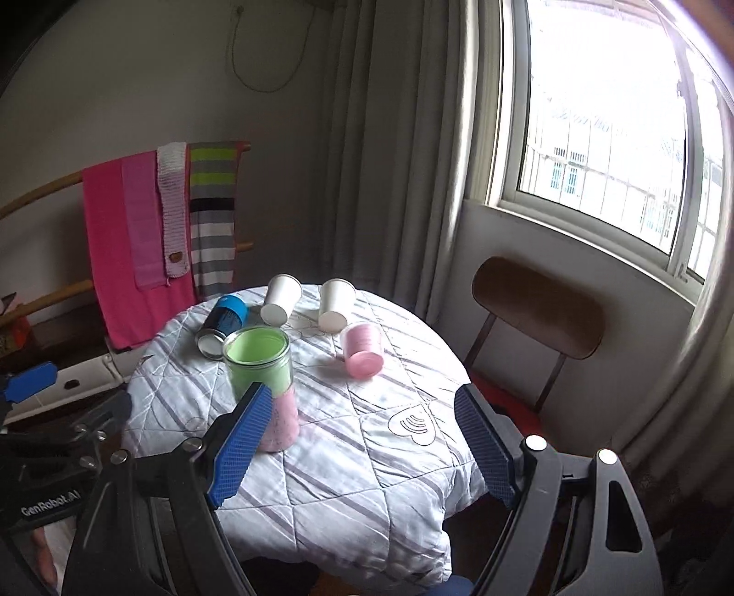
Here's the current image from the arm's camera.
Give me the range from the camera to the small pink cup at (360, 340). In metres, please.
0.398
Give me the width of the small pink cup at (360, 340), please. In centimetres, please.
5.5
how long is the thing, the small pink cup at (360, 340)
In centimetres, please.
8.2
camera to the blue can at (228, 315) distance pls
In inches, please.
16.4
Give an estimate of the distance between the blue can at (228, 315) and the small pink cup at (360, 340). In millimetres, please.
214
